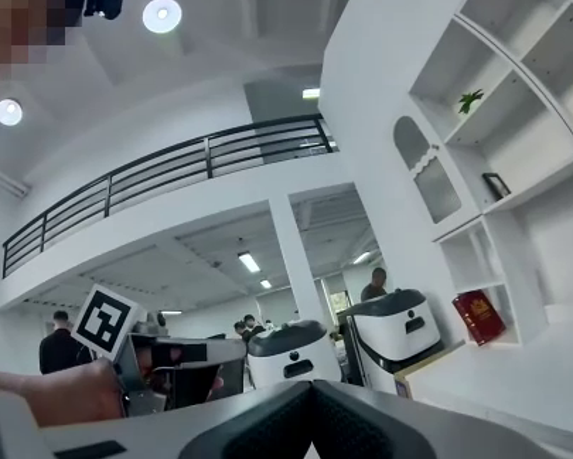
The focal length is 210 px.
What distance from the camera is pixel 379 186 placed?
182.3cm

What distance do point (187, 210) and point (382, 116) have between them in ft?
6.71

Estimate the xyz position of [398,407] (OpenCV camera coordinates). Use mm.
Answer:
(42, 68, 58)

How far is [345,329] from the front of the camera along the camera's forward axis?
57.43 inches

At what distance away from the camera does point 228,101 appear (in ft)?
11.47

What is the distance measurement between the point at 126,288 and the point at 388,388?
4.93m

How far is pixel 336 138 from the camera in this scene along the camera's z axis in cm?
258.4

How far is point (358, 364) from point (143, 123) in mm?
4562

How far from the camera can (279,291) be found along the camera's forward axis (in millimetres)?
5493

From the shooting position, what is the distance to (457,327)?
1054mm

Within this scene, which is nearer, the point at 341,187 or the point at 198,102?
the point at 341,187

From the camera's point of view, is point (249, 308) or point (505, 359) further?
point (249, 308)

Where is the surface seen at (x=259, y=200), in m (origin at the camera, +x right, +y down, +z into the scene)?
(-0.283, -0.307, 2.295)

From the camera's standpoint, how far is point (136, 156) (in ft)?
10.07

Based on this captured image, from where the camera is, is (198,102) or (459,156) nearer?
(459,156)

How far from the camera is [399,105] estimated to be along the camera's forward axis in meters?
0.92

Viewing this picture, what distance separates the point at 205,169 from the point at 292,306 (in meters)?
3.99

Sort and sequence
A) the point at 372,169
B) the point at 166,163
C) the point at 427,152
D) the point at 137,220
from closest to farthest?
1. the point at 427,152
2. the point at 372,169
3. the point at 137,220
4. the point at 166,163

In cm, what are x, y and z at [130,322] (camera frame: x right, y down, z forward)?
(-16.1, 8.6, 18.2)

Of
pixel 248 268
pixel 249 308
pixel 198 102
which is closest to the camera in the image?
pixel 198 102

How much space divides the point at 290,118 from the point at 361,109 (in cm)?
148.2

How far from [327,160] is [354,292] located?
11.947 feet

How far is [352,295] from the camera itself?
495.7 centimetres
